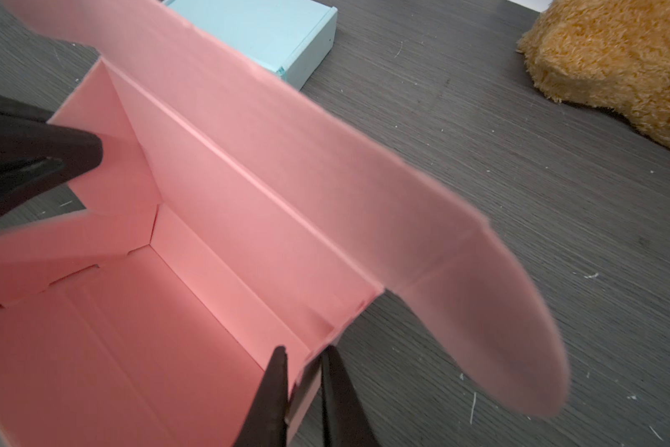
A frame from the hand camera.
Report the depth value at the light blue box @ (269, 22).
around 0.270 m
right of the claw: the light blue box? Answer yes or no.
no
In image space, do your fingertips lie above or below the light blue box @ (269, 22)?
below
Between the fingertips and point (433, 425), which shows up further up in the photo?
the fingertips
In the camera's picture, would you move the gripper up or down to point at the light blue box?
up
